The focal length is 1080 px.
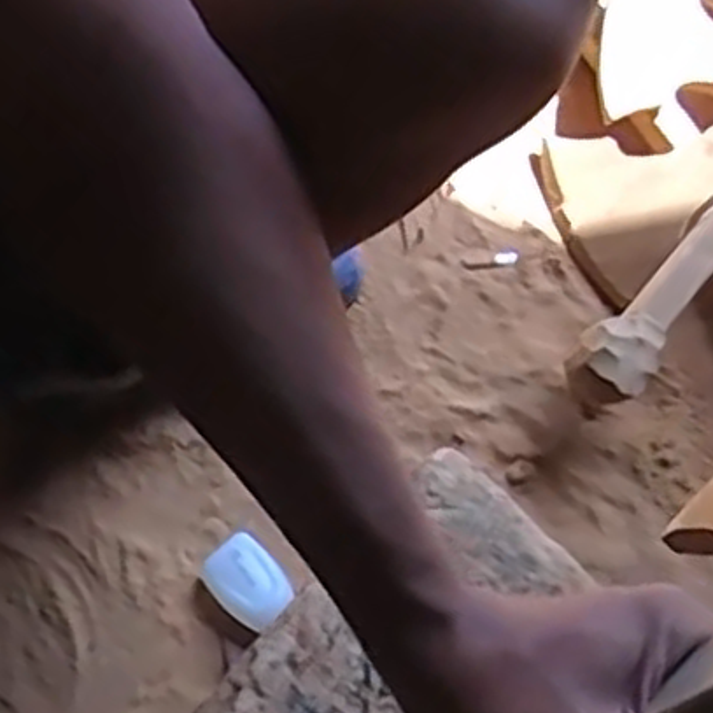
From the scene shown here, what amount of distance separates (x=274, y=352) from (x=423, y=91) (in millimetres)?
97

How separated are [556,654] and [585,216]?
521 mm

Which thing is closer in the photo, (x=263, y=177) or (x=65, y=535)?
(x=263, y=177)

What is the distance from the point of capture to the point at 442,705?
1.207 ft

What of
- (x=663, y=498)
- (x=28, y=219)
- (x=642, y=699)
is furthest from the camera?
(x=663, y=498)

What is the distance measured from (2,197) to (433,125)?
14.1cm

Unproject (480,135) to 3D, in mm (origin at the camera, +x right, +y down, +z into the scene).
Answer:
(40, -72, 355)

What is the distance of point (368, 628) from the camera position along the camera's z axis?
37.9cm

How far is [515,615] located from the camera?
0.37 meters

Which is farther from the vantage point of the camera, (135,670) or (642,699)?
(135,670)

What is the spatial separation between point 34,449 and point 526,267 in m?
0.38

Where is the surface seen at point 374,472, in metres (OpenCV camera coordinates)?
(0.005, 0.037, 0.353)

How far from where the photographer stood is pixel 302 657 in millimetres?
563

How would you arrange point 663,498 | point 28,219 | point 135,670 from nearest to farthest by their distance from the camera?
point 28,219 < point 135,670 < point 663,498

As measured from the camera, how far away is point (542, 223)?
84.0cm

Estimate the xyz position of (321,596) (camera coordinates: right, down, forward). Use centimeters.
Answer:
(-1.9, 12.6, 57.4)

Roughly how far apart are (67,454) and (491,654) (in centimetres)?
43.8

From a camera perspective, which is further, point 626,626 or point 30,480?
point 30,480

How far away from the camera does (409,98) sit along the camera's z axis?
1.161 feet

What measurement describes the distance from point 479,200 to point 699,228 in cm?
16.1

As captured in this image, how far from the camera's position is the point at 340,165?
38.8 cm

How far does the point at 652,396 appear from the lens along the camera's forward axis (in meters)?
0.81

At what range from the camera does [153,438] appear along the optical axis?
741 mm
